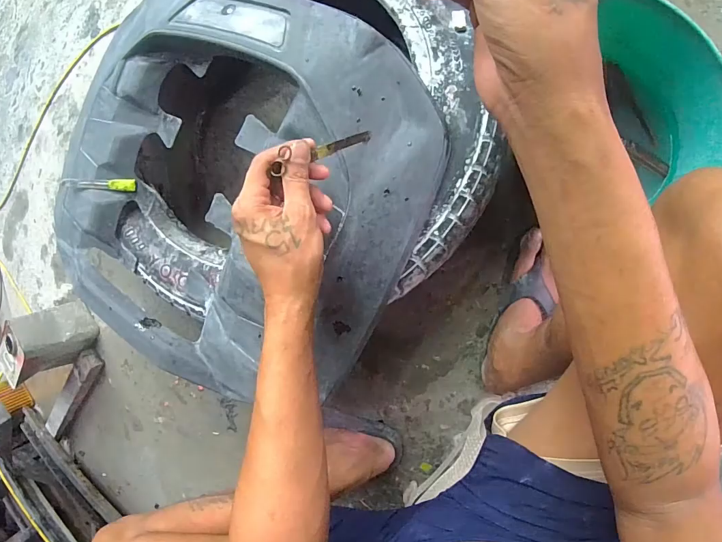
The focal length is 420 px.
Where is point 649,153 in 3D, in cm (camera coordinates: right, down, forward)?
(38.7, -17.0, 45.3)

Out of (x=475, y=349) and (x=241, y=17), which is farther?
(x=475, y=349)

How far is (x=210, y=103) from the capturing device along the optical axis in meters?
0.688

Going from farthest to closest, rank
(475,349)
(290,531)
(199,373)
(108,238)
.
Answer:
(475,349), (108,238), (199,373), (290,531)

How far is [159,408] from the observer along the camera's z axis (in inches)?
32.84

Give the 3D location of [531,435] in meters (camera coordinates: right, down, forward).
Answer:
(0.157, 0.146, 0.337)

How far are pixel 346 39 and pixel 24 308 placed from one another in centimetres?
121.3

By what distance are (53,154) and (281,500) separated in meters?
1.076

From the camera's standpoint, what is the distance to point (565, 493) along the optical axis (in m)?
0.286

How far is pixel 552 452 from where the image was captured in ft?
0.993

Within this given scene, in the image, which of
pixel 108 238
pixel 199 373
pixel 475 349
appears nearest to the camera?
pixel 199 373

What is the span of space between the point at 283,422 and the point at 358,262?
6.95 inches

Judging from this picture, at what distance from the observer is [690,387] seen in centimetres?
15.7

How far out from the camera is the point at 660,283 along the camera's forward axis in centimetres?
15.4

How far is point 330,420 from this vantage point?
67.3 cm

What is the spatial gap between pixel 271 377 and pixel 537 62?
276 millimetres

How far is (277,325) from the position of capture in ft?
1.046

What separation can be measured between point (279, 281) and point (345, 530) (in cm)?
32.2

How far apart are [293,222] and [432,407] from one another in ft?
1.538

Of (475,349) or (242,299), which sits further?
(475,349)

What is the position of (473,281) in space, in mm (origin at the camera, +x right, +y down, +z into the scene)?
(175, 15, 638)

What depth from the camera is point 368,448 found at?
618 mm

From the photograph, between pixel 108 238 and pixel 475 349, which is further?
pixel 475 349
